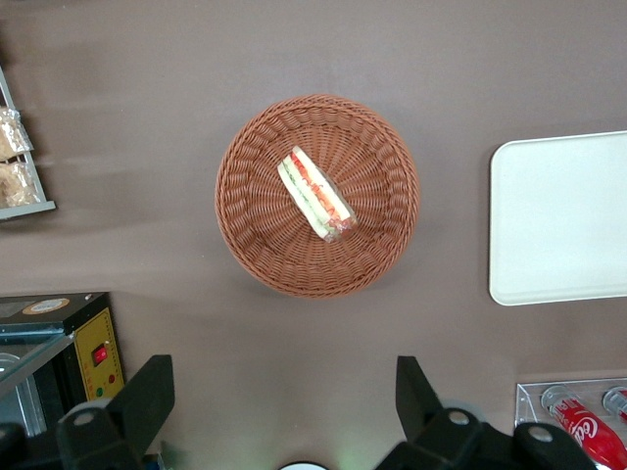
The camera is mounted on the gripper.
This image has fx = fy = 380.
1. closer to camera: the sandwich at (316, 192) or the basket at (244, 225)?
sandwich
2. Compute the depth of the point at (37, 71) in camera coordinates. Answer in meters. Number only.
0.562
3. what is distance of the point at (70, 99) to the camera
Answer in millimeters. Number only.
570
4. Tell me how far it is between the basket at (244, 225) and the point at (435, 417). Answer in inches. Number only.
19.9
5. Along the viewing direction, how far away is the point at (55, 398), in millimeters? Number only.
533
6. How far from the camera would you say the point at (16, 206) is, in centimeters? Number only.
58.1
